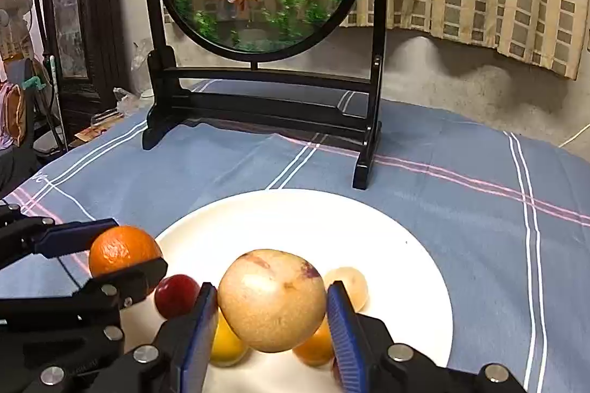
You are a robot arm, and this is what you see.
I'm curious how wide the pale yellow-brown round fruit is. Roughly is fine. Say it as you would aloud.
four centimetres
If you stretched a string from the plate near (398, 265) straight to the orange near (123, 251), how long would it be? Roughly is fine. Say it as you would aloud.
twenty-one centimetres
What depth does the camera see the plate at? Roughly is fine. Say it as you would aloud.
twenty-six centimetres
